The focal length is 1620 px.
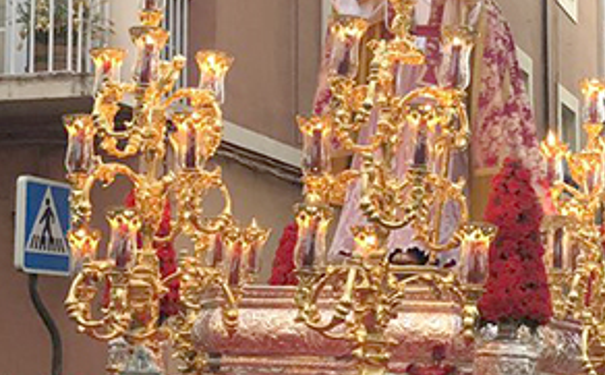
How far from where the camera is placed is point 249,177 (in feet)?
44.1

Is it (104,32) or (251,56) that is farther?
(251,56)

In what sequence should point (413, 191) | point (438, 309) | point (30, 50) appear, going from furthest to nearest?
point (30, 50) → point (438, 309) → point (413, 191)

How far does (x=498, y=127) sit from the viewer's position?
34.6ft

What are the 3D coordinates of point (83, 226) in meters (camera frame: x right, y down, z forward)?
(-1.14, 0.21, 8.46)

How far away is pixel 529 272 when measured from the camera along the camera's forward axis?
828 centimetres

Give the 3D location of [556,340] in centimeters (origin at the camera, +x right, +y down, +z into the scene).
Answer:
(150, 91, 950)

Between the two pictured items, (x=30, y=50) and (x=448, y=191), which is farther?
(x=30, y=50)

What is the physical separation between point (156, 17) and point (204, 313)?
200 cm

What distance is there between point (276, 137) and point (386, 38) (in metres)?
3.62

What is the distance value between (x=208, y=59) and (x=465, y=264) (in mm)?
1718

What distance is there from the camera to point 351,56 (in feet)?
25.9

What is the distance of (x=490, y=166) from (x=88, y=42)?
2.90 metres

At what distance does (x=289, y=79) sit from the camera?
559 inches

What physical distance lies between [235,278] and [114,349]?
105 cm

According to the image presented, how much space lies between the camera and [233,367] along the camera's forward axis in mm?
9182

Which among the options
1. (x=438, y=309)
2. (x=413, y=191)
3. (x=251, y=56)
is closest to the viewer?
(x=413, y=191)

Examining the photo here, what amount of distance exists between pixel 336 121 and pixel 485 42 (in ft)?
8.44

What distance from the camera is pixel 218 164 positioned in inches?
497

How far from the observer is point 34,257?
10.2 metres

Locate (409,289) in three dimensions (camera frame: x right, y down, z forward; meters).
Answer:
(0.60, 0.57, 9.00)

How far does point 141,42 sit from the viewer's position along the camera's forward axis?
7.97 meters

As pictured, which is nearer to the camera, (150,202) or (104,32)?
(150,202)
